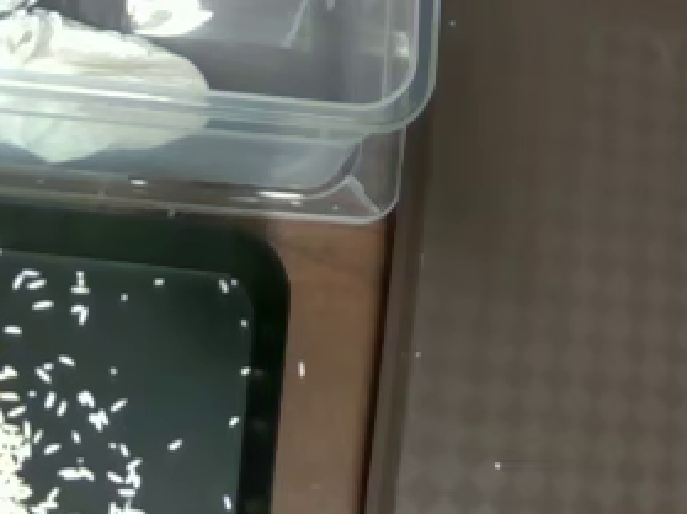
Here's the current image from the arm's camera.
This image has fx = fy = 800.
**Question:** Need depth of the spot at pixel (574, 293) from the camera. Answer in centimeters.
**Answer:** Roughly 34.6 centimeters.

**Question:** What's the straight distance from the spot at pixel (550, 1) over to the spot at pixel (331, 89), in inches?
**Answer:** ~4.6 inches

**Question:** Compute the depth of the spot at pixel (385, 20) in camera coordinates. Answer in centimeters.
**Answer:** Somewhere near 26.2 centimeters.

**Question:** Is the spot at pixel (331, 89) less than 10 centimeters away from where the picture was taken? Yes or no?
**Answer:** no

